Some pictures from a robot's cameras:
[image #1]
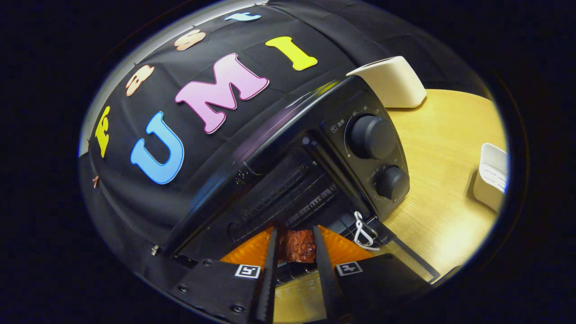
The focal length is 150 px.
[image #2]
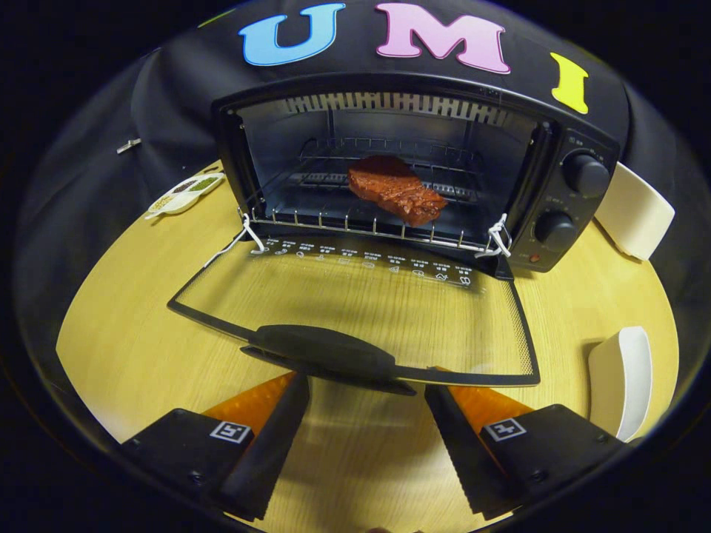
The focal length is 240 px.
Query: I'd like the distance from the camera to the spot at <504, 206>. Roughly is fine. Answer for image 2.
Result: approximately 17 cm
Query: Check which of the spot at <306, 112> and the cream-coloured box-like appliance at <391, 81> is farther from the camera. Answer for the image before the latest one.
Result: the cream-coloured box-like appliance at <391, 81>
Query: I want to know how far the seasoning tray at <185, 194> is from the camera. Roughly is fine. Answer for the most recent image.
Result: approximately 37 cm
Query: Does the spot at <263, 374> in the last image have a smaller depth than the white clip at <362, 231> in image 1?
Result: no
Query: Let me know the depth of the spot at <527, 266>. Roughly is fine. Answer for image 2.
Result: approximately 19 cm
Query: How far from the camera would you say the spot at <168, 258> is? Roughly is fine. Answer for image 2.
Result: approximately 26 cm
